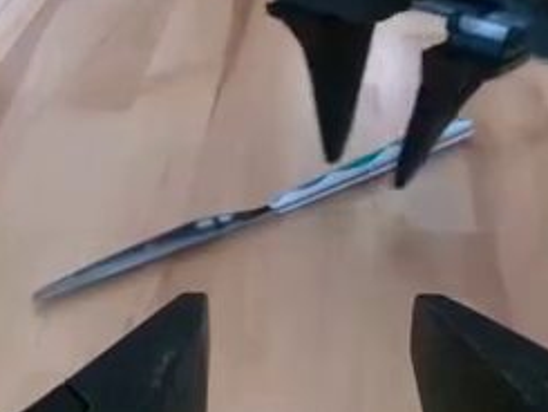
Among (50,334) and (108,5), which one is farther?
(108,5)

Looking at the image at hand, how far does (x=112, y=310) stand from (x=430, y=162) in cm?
17.3

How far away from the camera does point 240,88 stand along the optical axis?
0.415 metres

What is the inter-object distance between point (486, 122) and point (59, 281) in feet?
0.774

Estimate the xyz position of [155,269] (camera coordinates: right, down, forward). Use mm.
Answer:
(-50, 27, 304)

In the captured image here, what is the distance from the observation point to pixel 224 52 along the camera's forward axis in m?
0.448

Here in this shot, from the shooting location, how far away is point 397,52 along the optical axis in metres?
0.449

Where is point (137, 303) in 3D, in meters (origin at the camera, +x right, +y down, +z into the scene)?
(-0.055, 0.039, 0.289)

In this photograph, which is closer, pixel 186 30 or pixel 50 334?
pixel 50 334

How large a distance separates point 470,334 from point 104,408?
4.5cm

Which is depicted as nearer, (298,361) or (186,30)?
(298,361)

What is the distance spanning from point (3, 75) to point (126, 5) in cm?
11.1

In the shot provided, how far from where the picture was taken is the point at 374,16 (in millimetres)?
233

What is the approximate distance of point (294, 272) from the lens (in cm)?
30.4

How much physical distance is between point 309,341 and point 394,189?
103 mm

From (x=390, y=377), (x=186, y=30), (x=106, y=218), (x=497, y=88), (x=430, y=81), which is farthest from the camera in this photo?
(x=186, y=30)

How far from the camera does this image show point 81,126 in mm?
386

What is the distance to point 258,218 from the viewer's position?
1.080 feet

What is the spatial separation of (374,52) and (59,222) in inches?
8.86

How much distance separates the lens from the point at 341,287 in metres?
0.297

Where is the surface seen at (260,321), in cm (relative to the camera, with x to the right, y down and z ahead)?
(-0.5, 4.5, 28.3)

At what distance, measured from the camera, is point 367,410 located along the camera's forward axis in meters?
0.253

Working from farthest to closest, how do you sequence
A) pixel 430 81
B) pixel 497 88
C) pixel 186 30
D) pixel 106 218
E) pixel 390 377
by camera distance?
1. pixel 186 30
2. pixel 497 88
3. pixel 106 218
4. pixel 430 81
5. pixel 390 377
